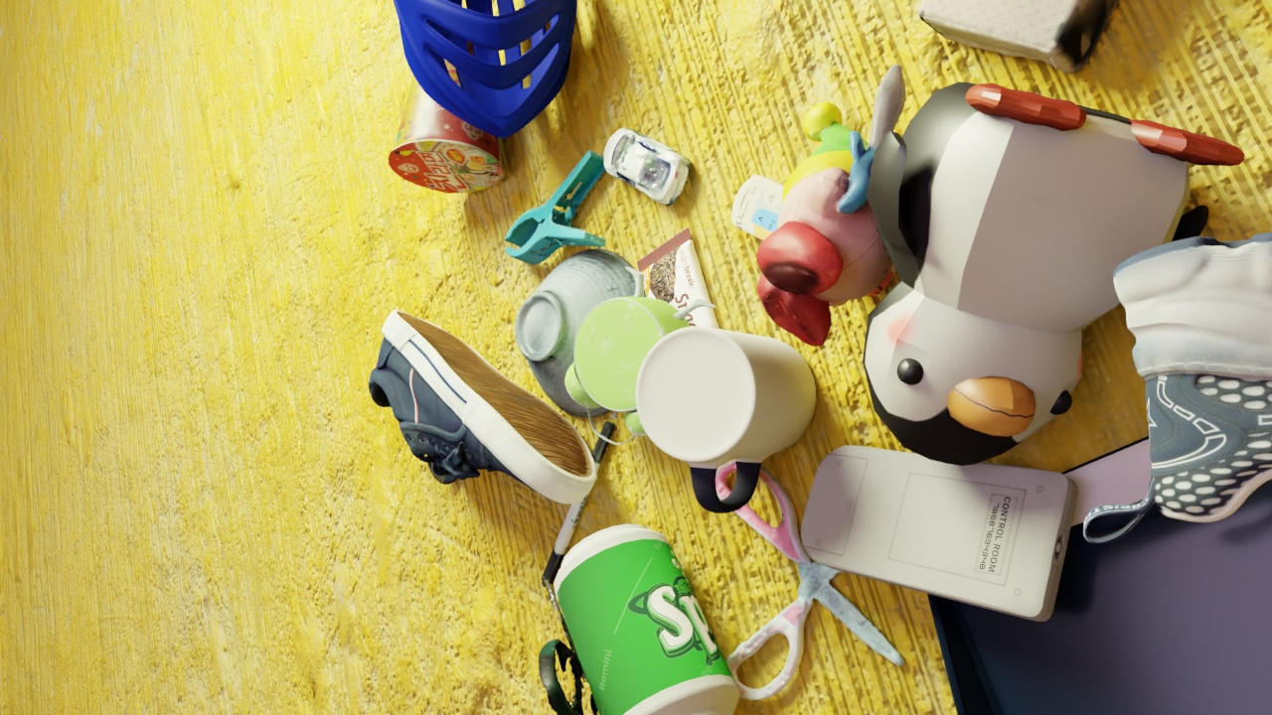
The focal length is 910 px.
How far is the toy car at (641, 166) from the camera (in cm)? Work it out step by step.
Edges: (606, 142), (684, 187)
Actual size ≈ 6.8 cm
Apparent size = √((684 - 606)² + (187 - 142)²) = 90 px
Distance from the camera = focal length · actual size / apparent size = 910 · 6.8 / 90 = 68.8 cm
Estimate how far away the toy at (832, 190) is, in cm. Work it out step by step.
Edges: (900, 66), (788, 332)
Actual size ≈ 16.3 cm
Apparent size = √((900 - 788)² + (332 - 66)²) = 289 px
Distance from the camera = focal length · actual size / apparent size = 910 · 16.3 / 289 = 51.3 cm
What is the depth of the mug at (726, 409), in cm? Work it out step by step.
Edges: (725, 330), (725, 513)
Actual size ≈ 11.3 cm
Apparent size = 513 - 330 = 183 px
Distance from the camera = focal length · actual size / apparent size = 910 · 11.3 / 183 = 56.2 cm
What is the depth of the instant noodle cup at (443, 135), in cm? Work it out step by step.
Edges: (403, 118), (499, 182)
Actual size ≈ 10.3 cm
Apparent size = √((499 - 403)² + (182 - 118)²) = 115 px
Distance from the camera = focal length · actual size / apparent size = 910 · 10.3 / 115 = 81.5 cm
